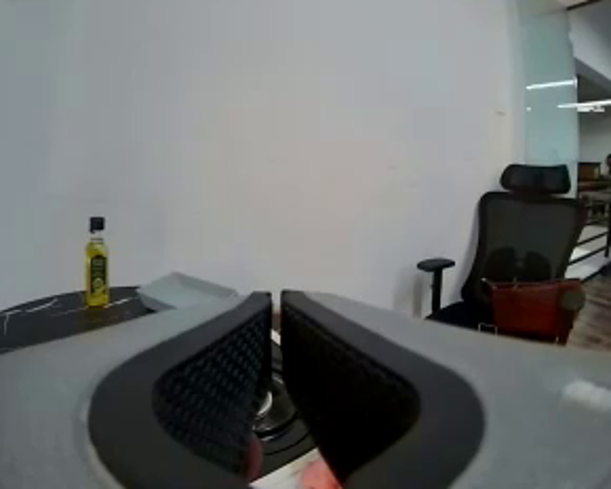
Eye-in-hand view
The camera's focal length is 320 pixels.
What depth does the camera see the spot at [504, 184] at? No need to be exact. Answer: Estimated at 159 centimeters.
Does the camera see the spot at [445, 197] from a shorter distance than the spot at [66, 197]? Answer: Nope.
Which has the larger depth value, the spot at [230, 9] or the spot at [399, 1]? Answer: I think the spot at [399, 1].
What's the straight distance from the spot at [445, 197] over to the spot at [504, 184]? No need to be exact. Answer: Roughly 39 centimeters in a straight line.
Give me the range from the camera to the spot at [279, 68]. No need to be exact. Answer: I'd say 105 centimeters.
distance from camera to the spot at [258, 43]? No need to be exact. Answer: Approximately 99 centimeters.
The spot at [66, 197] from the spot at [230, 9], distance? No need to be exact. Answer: I get 89 centimeters.
